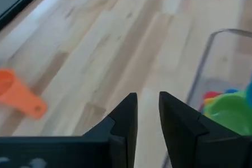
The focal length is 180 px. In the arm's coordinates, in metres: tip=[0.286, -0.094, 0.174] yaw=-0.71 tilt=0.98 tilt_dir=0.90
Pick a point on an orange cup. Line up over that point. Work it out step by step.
Orange cup: pixel (8, 92)
Spot straight below the gripper: (147, 158)
Gap right in the image ≈ -0.238 m
Gap up in the image ≈ 0.105 m
Image right, in the arm's axes = (cos(yaw), sin(yaw)) = (cos(-0.71), sin(-0.71)) = (0.758, -0.652)
Image up, in the arm's axes = (-sin(yaw), cos(yaw)) = (0.652, 0.758)
Move = gap right × image right + gap up × image up = -0.238 × (0.758, -0.652) + 0.105 × (0.652, 0.758) = (-0.112, 0.235) m
Goal = tip + move = (0.286, -0.094) + (-0.112, 0.235) = (0.174, 0.141) m
Length of the move = √((-0.112)² + 0.235²) = 0.260 m
Lined up to begin with (within 0.02 m)? 0.260 ≥ 0.02, so no
